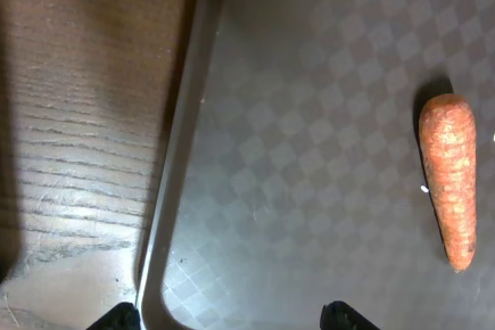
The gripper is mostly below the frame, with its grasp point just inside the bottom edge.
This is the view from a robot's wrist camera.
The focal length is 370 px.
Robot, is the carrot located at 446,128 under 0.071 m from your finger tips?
No
